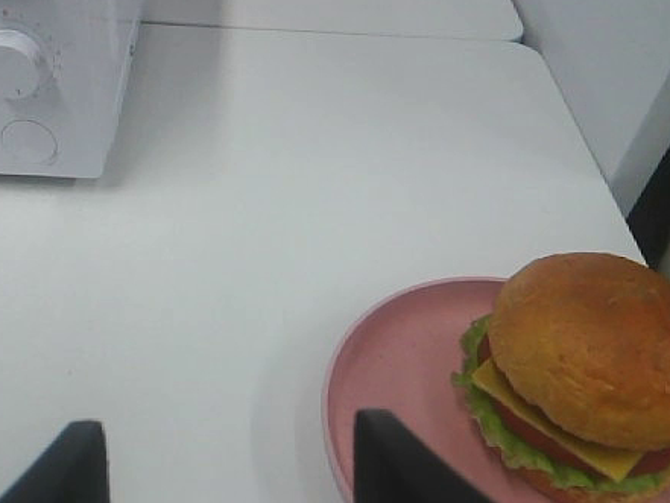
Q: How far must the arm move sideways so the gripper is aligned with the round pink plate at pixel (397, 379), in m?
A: 0.102 to the right
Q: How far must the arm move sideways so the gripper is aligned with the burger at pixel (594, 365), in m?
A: 0.169 to the right
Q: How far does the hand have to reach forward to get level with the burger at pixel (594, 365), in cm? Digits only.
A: 19.7
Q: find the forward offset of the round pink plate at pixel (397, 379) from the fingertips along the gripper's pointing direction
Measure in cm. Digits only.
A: 26.8
